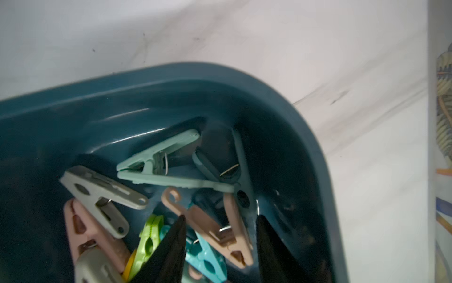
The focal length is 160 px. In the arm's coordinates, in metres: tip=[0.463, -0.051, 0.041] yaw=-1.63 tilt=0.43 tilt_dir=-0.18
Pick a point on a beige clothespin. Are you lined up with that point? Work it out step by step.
Beige clothespin: at (207, 223)
Where the gripper would land: (220, 210)
Offset right in the picture ≈ -0.009 m
Offset up in the picture ≈ -0.004 m
Picture right, in the arm's axes = (cos(yaw), sin(yaw)) = (cos(-1.63), sin(-1.63)) = (-0.059, -0.998)
Picture up, in the arm's axes = (-sin(yaw), cos(yaw)) = (0.998, -0.059)
Move = offset right · picture right + offset up · picture up = -0.009 · (-0.059, -0.998) + (-0.004) · (0.998, -0.059) = (-0.003, 0.009) m
Target = tip + move = (0.463, -0.051) + (-0.003, 0.009) = (0.460, -0.042) m
Length of the move = √((-0.003)² + 0.009²) = 0.009 m
Lined up (within 0.02 m)? 0.009 < 0.02, so yes
